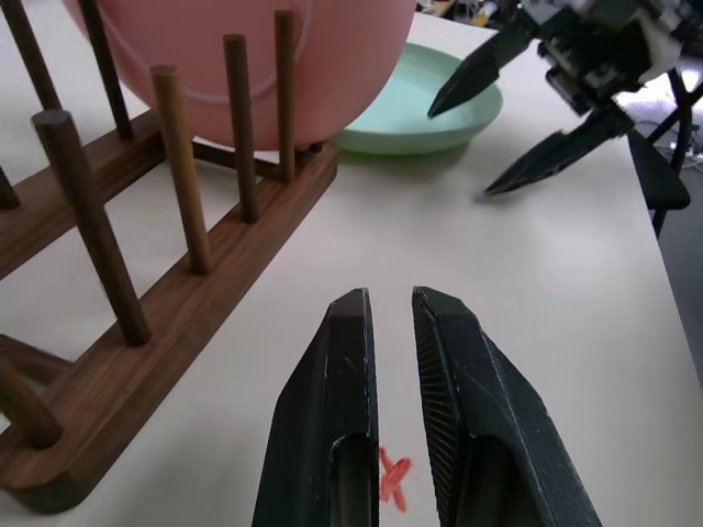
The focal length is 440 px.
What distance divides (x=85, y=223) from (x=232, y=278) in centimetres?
7.0

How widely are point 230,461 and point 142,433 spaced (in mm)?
32

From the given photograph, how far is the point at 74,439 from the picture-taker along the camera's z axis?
122 mm

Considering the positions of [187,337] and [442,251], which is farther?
[442,251]

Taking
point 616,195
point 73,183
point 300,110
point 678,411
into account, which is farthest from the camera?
point 616,195

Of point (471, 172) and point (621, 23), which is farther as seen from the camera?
point (471, 172)

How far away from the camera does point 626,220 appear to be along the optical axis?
0.27 meters

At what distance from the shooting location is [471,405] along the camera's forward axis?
0.06m

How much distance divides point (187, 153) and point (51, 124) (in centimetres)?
4.9

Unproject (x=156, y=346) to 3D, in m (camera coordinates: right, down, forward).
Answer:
(-0.068, 0.028, 0.149)

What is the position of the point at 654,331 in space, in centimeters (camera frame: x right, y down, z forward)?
(14.3, 3.1, 20.4)

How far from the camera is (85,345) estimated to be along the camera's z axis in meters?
0.16

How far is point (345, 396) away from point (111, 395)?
0.10 m

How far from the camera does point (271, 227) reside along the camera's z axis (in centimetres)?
20.6

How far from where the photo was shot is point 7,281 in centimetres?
18.3

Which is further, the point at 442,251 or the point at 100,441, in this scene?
the point at 442,251

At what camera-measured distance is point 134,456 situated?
0.14 m

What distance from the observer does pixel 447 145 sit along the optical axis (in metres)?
0.29

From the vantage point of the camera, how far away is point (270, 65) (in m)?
0.20

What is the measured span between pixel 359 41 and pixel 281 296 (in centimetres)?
11.9

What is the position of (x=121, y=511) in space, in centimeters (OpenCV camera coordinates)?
(-6.8, 7.2, 12.6)

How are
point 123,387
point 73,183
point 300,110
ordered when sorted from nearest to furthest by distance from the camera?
point 73,183
point 123,387
point 300,110

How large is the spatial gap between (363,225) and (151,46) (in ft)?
0.47
